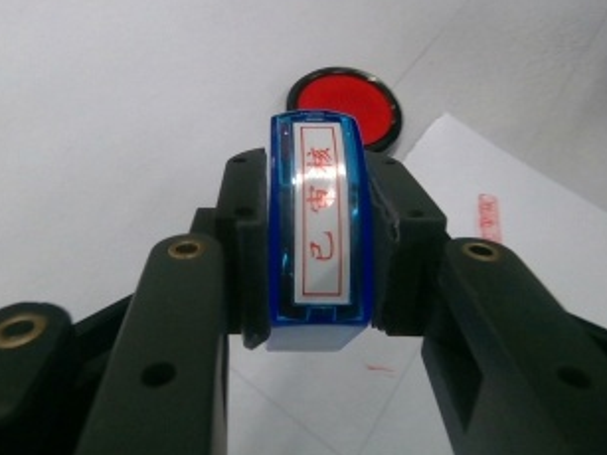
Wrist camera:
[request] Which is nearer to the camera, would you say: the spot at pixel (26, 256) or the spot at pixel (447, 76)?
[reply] The spot at pixel (26, 256)
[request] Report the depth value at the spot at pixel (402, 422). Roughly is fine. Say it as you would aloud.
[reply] Nineteen centimetres
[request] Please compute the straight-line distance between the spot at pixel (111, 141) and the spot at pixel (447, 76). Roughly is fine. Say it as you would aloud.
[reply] Twenty-two centimetres
